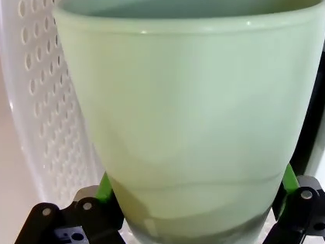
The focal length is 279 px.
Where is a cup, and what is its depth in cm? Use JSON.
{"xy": [190, 108], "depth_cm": 6.3}
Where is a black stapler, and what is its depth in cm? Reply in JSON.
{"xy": [318, 115], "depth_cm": 14.8}
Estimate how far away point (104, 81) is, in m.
0.065
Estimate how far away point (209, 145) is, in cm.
6.9
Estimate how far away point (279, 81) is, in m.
0.063
